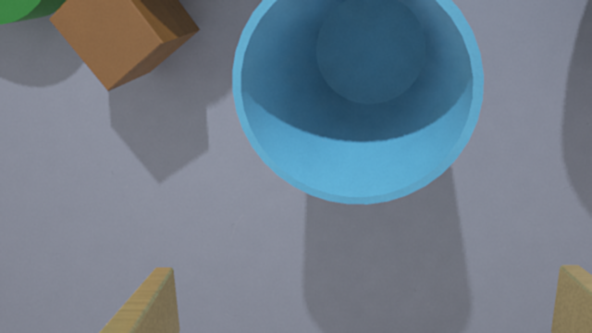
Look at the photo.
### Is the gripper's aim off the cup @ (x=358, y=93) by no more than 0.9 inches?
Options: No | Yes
No

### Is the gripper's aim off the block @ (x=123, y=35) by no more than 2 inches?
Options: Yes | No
No

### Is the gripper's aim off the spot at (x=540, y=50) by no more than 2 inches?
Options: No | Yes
No

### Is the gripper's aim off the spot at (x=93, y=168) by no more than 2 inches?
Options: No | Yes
No

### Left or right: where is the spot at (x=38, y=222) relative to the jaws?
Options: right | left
left

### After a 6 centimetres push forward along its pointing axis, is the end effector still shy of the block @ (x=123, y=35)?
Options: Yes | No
Yes

